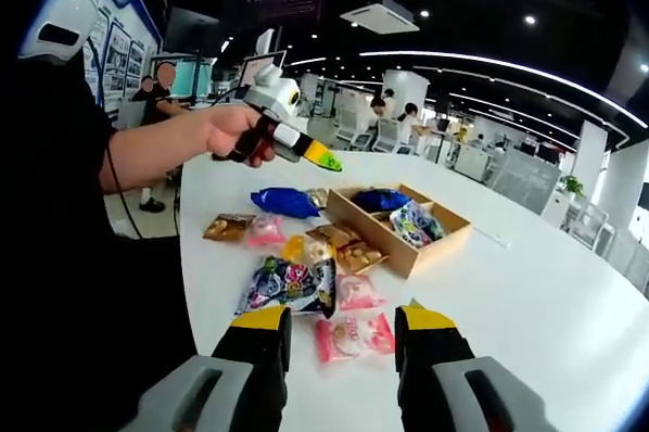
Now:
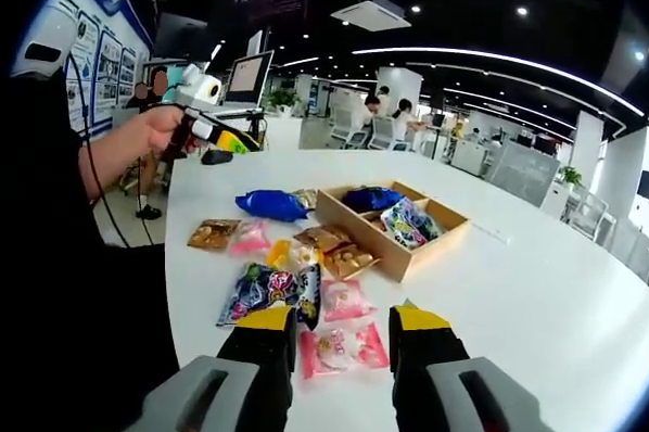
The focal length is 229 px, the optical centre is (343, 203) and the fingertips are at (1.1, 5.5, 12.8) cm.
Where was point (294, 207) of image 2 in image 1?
[307, 205]
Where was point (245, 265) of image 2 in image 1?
[262, 258]
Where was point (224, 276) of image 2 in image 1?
[241, 267]
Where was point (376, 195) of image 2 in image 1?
[384, 197]
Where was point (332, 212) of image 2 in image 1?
[343, 211]
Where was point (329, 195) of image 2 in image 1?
[340, 195]
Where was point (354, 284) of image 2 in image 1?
[364, 278]
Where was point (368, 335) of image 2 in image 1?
[379, 324]
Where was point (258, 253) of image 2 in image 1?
[274, 247]
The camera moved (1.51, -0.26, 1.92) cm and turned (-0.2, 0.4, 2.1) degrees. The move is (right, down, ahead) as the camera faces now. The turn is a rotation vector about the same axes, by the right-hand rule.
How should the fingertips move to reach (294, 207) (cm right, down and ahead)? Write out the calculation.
In image 1: (307, 205)
Lens distortion: too large to triangulate
Depth ~ 34.4 cm
Right of the camera = (x - centre x) * depth / focal length = (294 - 343) * 34.4 / 229 = -7.4 cm
Down from the camera = (y - centre y) * depth / focal length = (207 - 203) * 34.4 / 229 = 0.6 cm
Offset = (right, down, depth) - fingertips = (-7.4, 0.6, 34.4) - (1.1, 5.5, 12.8) = (-8.5, -4.9, 21.6) cm
Between the fingers? no
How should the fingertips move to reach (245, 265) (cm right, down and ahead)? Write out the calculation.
In image 1: (262, 258)
Lens distortion: too large to triangulate
Depth ~ 23.9 cm
Right of the camera ~ -11.1 cm
Down from the camera ~ 7.0 cm
Offset = (right, down, depth) - fingertips = (-11.1, 7.0, 23.9) - (1.1, 5.5, 12.8) = (-12.2, 1.5, 11.1) cm
Between the fingers? no
